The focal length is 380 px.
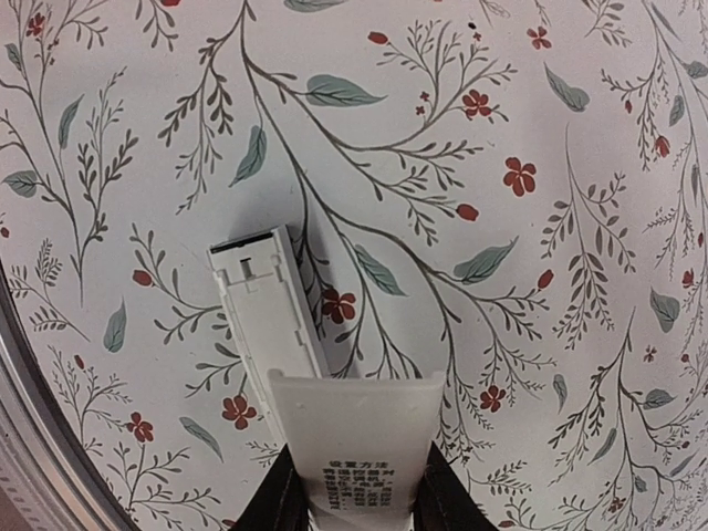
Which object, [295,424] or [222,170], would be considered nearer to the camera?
[295,424]

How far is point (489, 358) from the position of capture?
0.535 feet

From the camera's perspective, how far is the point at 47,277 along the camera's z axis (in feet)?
0.507

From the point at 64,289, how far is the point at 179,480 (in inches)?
4.85

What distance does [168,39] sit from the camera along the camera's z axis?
0.449ft

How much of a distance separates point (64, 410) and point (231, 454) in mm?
111

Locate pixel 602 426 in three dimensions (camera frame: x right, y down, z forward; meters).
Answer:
(0.143, 0.095, 0.173)

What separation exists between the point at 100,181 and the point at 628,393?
30.1cm

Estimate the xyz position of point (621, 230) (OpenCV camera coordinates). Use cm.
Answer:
(13.0, -1.6, 15.4)

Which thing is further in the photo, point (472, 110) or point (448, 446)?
point (448, 446)

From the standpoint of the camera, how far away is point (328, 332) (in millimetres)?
160

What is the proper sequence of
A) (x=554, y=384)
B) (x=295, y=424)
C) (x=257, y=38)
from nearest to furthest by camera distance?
(x=295, y=424), (x=257, y=38), (x=554, y=384)

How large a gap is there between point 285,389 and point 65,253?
166 mm

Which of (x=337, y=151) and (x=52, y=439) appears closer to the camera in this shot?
(x=337, y=151)

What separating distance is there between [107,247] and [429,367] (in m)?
0.161

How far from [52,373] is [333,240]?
0.183 m

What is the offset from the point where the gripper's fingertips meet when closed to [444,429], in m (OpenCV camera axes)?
(0.042, 0.029, 0.076)

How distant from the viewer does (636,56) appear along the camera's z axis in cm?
13.8

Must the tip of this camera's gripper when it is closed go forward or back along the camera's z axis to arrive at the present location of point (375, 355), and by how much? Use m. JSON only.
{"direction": "forward", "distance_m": 0.069}

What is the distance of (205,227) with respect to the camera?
0.498ft

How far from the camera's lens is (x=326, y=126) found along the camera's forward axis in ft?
0.477

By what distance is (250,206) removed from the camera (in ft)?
0.494

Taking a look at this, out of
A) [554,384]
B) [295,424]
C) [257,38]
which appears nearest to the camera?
[295,424]

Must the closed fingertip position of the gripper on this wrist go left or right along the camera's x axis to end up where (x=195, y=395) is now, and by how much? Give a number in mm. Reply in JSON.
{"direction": "left", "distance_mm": 79}

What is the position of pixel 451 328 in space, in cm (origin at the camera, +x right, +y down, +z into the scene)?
(4.2, 2.9, 16.0)

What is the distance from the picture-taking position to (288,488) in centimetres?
7.0

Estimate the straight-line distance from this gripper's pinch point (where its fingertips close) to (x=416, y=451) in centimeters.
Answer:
3.2
